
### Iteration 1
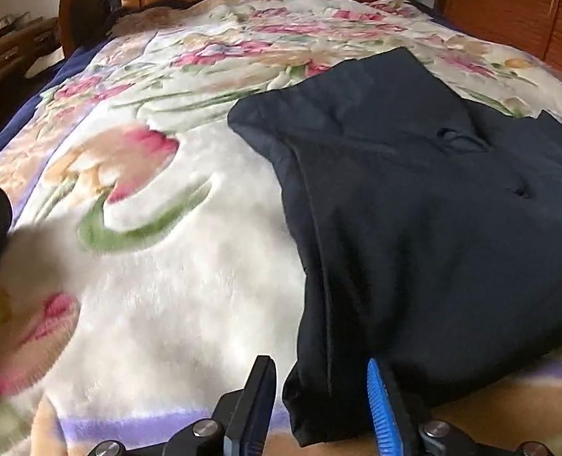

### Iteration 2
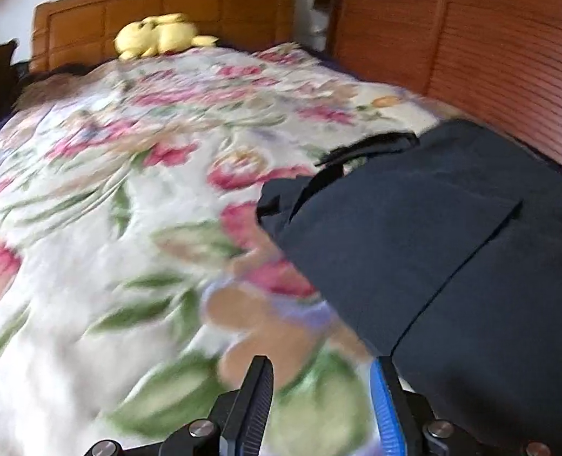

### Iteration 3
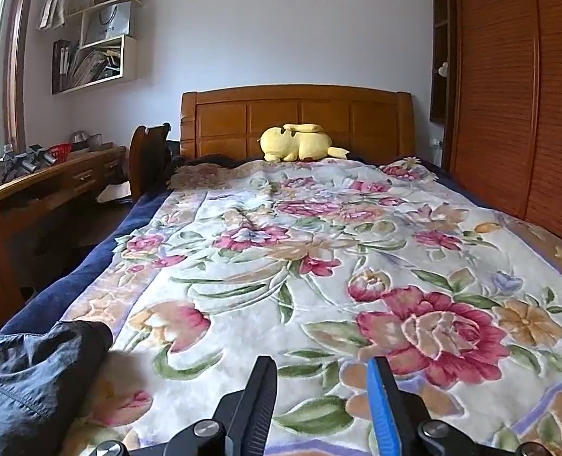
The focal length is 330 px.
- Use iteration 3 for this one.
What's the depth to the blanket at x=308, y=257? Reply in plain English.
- About 75.9 cm.
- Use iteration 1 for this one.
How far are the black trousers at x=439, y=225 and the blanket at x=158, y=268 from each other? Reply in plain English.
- Close to 15.5 cm.
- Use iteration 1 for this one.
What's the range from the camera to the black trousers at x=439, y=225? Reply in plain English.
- Around 15.4 cm.
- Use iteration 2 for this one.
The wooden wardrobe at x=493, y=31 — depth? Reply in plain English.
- The depth is 71.4 cm.
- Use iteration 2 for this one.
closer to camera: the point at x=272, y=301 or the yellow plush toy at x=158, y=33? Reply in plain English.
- I'd say the point at x=272, y=301.
